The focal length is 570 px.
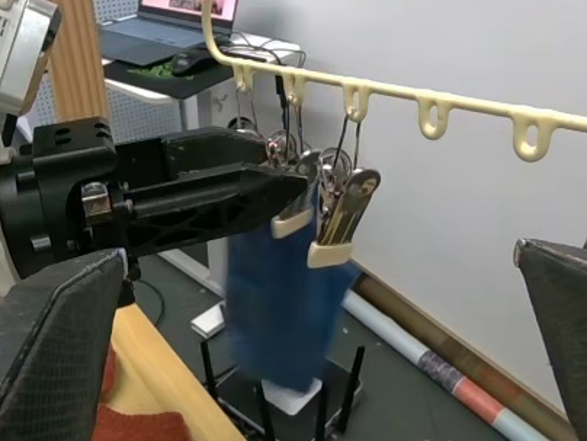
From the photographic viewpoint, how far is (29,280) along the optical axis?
0.083 metres

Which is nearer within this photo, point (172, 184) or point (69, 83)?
point (172, 184)

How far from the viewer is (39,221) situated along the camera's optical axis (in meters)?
0.184

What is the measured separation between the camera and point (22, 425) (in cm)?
6.4

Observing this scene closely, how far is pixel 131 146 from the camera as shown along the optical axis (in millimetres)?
211

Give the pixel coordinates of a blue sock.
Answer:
(284,294)

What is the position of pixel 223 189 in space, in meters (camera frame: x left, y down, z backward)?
(0.024, -0.011, -0.194)

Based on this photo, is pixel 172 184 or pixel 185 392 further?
pixel 185 392

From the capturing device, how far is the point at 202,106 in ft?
3.428

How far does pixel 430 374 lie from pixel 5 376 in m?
1.298

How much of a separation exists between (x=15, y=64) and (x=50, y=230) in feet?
0.176

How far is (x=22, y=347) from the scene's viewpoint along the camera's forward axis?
66 millimetres

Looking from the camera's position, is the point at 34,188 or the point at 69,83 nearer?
the point at 34,188

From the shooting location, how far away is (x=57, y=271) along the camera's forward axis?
0.087m

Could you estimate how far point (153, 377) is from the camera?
15.92 inches

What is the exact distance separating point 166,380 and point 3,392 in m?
0.360

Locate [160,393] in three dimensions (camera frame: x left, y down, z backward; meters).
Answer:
(0.092, 0.119, -0.394)

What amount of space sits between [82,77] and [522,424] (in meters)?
1.071
